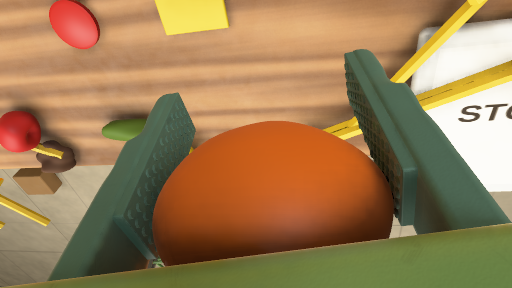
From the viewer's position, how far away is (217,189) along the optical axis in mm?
69

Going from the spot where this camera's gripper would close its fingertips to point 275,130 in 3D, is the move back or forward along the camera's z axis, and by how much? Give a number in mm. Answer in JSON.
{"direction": "back", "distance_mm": 61}

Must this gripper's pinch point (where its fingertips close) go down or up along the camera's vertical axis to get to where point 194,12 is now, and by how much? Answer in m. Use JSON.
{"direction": "up", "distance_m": 0.150}

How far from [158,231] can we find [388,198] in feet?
0.197

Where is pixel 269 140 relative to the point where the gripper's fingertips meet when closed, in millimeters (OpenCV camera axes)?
(0, 25, -67)

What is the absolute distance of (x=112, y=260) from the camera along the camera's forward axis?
0.083 metres

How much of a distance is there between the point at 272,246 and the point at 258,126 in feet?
0.117

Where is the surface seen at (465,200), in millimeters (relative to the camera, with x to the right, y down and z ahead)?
(41, 11, 61)

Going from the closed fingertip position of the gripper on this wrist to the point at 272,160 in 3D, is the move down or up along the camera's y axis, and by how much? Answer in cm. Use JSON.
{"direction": "down", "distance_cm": 2.9}

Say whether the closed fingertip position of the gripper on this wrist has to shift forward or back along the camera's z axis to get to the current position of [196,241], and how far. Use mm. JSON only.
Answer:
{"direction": "back", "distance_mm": 75}

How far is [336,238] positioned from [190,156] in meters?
0.044

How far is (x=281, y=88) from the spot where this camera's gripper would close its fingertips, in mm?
342

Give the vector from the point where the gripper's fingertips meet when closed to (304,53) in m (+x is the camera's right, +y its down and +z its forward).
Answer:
(0.065, -0.102, 0.295)

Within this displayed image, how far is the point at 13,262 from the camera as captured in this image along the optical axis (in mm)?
3157

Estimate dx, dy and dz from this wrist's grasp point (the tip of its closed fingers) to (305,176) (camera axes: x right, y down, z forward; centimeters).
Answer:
(0.7, 3.3, -7.6)

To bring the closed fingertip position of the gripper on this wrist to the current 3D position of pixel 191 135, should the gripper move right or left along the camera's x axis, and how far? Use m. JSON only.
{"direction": "left", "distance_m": 0.033}

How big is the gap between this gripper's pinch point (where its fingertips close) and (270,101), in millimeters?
355

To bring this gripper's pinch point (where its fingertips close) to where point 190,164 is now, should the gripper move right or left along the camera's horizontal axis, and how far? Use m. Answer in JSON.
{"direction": "left", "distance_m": 0.020}

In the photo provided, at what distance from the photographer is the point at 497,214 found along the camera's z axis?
0.058m

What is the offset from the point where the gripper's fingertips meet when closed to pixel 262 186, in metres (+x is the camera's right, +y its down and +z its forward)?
(-0.002, 0.035, -0.078)
